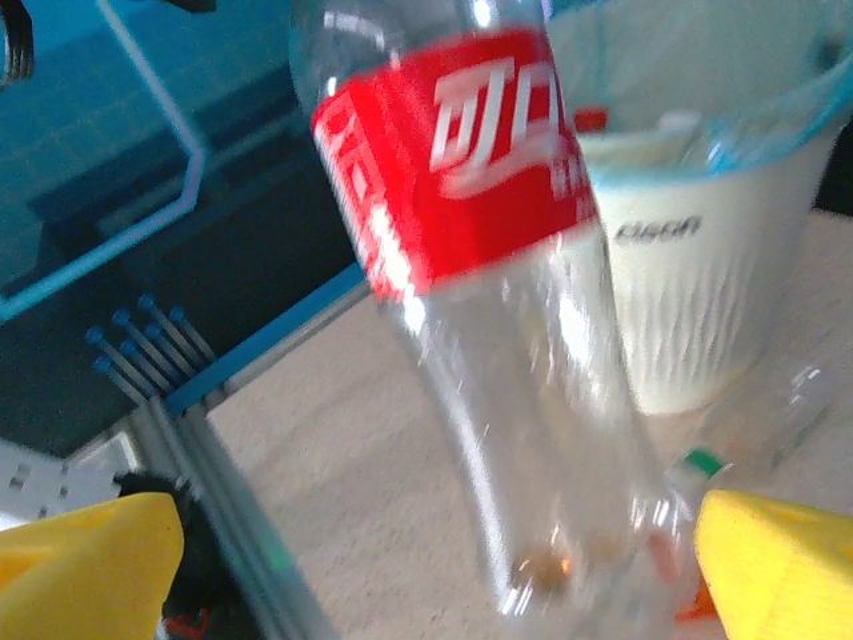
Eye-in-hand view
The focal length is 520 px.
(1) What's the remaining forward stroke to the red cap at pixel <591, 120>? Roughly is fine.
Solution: 0.41 m
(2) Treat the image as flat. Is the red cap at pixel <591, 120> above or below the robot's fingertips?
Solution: above
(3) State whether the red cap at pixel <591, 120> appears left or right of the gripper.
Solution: right
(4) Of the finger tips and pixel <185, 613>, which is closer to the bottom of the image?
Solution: pixel <185, 613>
